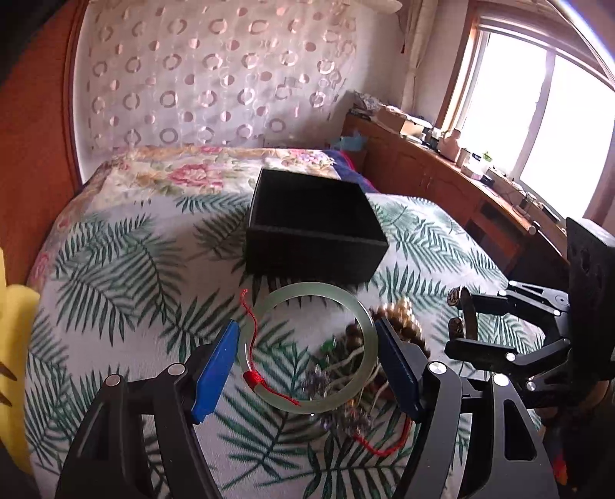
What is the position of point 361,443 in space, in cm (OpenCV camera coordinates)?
(3.8, 12.9, 12.7)

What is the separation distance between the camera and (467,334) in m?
0.168

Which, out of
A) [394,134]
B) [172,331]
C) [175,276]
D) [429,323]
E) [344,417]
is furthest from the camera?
[394,134]

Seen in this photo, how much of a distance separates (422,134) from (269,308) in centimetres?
195.2

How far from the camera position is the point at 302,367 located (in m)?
0.168

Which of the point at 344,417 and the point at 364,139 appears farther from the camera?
the point at 364,139

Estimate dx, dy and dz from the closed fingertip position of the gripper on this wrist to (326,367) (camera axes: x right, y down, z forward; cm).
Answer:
(1.6, 4.8, 4.1)

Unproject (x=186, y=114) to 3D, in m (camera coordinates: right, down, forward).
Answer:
(-0.954, -1.167, 1.433)

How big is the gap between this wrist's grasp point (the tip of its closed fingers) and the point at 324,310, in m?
0.083

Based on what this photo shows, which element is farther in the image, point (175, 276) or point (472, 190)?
point (472, 190)

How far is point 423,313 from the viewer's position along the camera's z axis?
0.230 metres

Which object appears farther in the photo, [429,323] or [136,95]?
[136,95]

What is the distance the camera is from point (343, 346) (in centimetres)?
18.5

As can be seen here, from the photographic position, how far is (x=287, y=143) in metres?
1.952

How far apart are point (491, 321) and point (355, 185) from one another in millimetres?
263

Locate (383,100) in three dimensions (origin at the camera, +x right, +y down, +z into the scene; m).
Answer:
(0.752, -1.585, 1.850)

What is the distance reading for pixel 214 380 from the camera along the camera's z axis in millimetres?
77

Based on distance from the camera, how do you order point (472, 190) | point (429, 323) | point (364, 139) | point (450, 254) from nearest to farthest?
point (429, 323) → point (450, 254) → point (472, 190) → point (364, 139)

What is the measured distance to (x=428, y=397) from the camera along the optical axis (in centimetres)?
6.2

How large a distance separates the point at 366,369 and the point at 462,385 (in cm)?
4.7

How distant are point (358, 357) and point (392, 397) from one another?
0.153 feet

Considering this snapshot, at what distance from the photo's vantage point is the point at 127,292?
17.3cm

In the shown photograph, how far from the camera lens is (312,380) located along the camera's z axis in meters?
0.161

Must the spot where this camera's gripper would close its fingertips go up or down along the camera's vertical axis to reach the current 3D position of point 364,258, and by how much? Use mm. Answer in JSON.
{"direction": "up", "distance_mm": 38}

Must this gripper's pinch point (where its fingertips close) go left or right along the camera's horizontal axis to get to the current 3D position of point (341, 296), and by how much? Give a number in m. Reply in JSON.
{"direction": "right", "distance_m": 0.018}

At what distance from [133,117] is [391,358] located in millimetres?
2161

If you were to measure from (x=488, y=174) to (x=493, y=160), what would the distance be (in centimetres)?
21.2
